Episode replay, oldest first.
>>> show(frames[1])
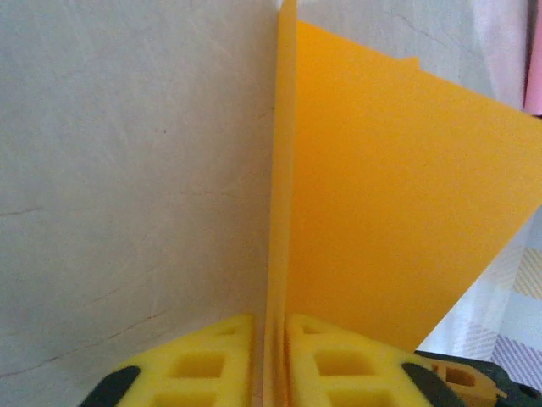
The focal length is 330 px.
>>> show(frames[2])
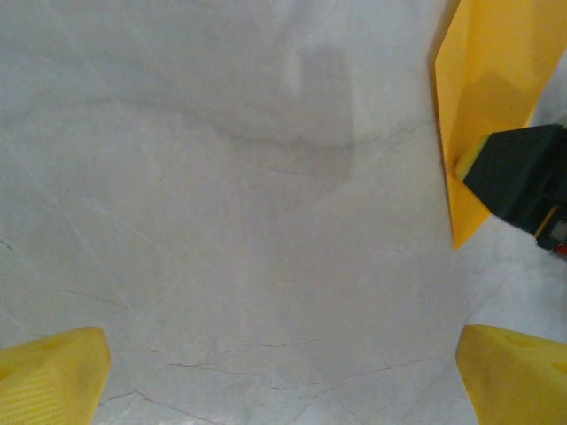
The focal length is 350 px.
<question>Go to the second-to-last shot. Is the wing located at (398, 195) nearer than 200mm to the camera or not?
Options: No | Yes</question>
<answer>Yes</answer>
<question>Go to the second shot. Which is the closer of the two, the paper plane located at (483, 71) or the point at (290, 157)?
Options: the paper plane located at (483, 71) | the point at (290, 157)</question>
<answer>the point at (290, 157)</answer>
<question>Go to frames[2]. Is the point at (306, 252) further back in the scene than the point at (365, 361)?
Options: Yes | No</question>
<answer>No</answer>
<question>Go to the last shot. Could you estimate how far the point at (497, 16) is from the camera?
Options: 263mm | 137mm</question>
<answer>263mm</answer>
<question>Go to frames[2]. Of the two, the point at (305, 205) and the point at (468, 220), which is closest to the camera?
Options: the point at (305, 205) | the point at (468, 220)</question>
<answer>the point at (305, 205)</answer>
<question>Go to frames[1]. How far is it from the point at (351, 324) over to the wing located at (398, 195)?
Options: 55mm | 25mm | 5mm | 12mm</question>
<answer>55mm</answer>
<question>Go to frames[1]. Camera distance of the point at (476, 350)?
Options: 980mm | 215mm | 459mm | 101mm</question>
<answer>459mm</answer>
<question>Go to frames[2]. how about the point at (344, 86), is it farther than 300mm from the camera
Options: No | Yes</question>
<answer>No</answer>
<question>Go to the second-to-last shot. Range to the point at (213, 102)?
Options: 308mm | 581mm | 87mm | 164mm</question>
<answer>87mm</answer>
